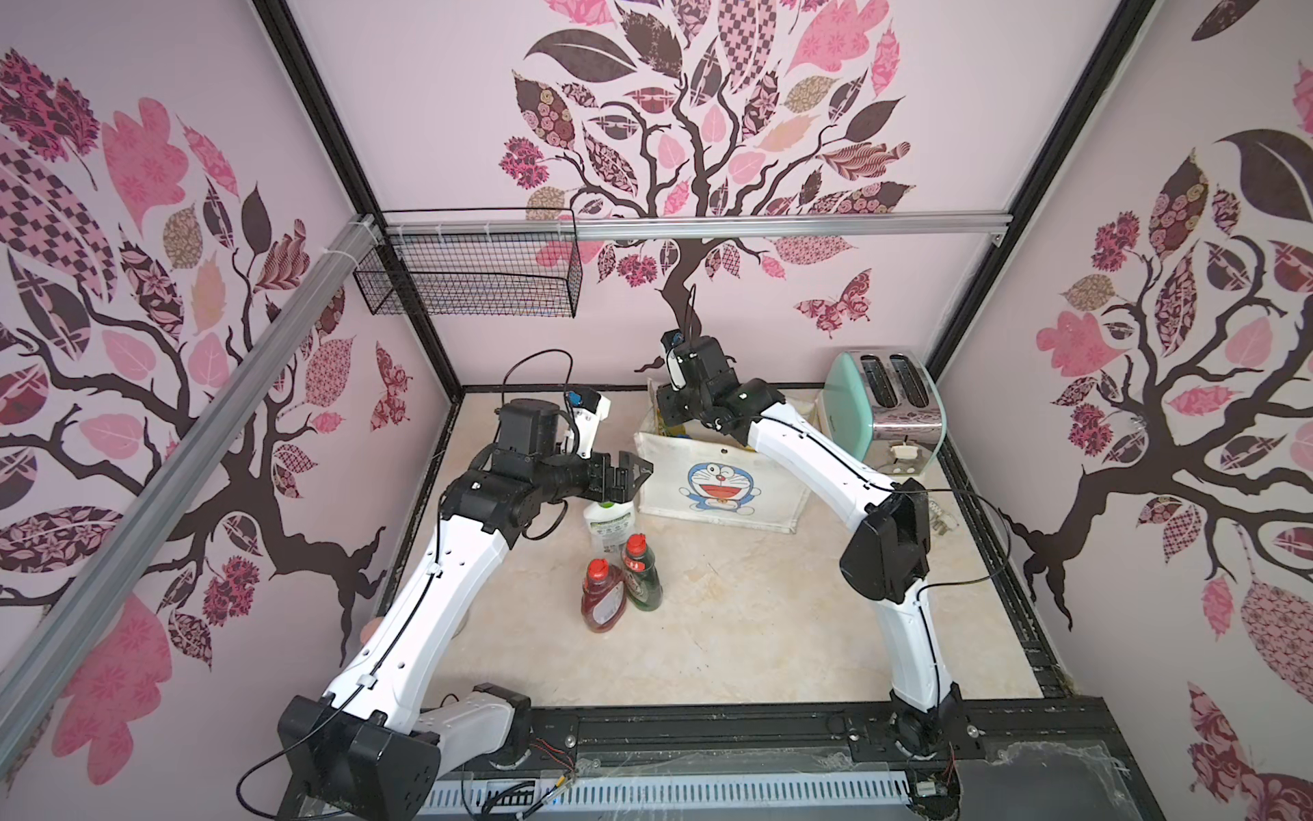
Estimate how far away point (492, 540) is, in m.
0.485
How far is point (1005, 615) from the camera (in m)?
0.879
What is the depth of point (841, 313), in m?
1.161
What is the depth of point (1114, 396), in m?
0.756
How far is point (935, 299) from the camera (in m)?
1.139
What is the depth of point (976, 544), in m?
0.971
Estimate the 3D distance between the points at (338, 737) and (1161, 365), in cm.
105.7
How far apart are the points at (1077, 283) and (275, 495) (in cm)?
129.2
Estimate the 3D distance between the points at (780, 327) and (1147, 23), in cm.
71.2
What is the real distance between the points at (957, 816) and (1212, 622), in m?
0.414
